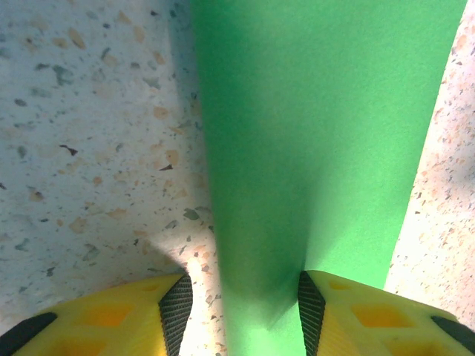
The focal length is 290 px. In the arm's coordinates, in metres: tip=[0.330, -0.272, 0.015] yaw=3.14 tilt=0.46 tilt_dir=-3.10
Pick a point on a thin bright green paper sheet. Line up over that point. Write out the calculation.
Thin bright green paper sheet: at (320, 88)
Where the gripper would land: (240, 282)
Offset right in the picture ≈ 0.025 m
Offset up in the picture ≈ 0.058 m
Picture right, in the arm's axes = (cos(yaw), sin(yaw)) = (cos(3.14), sin(3.14)) = (-1.000, 0.002)
Picture up, in the arm's axes = (-sin(yaw), cos(yaw)) = (-0.002, -1.000)
Move = offset right × picture right + offset up × picture up = 0.025 × (-1.000, 0.002) + 0.058 × (-0.002, -1.000) = (-0.025, -0.058) m
Goal = tip + move = (0.330, -0.272) + (-0.025, -0.058) = (0.305, -0.330) m
Length of the move = √((-0.025)² + (-0.058)²) = 0.063 m
Already lined up (within 0.02 m)? 0.063 ≥ 0.02, so no
